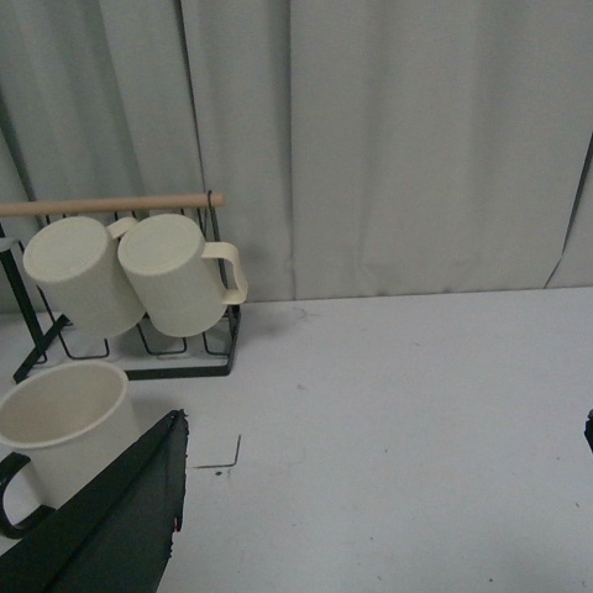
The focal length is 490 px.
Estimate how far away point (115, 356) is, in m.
0.54
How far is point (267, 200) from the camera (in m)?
0.55
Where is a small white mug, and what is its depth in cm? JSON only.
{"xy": [71, 260], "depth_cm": 41.5}
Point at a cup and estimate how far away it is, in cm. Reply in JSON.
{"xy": [64, 423], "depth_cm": 41.0}
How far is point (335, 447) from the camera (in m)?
0.43
